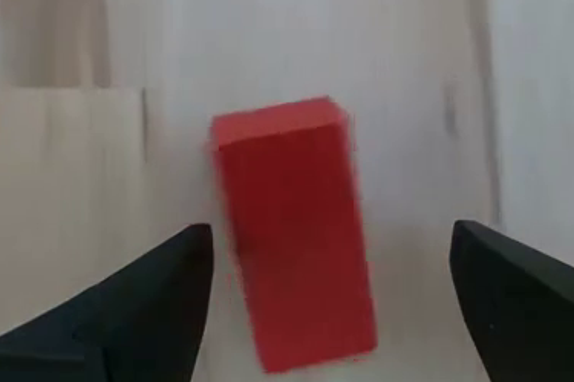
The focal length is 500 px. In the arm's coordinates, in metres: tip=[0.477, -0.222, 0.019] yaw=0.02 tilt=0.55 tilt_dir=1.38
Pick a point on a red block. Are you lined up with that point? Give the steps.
Red block: pixel (293, 233)
Going straight down, the gripper lands at: (334, 245)
Gap right in the picture ≈ -0.010 m
Gap up in the picture ≈ 0.003 m
Picture right, in the arm's axes = (cos(yaw), sin(yaw)) = (cos(0.02), sin(0.02)) = (1.000, 0.020)
Picture up, in the arm's axes = (-sin(yaw), cos(yaw)) = (-0.020, 1.000)
Move = gap right * picture right + gap up * picture up = -0.010 * (1.000, 0.020) + 0.003 * (-0.020, 1.000) = (-0.010, 0.003) m
Target = tip + move = (0.477, -0.222) + (-0.010, 0.003) = (0.467, -0.219) m
Length of the move = sqrt((-0.010)^2 + 0.003^2) = 0.010 m
Lined up (within 0.02 m)? 0.010 < 0.02, so yes
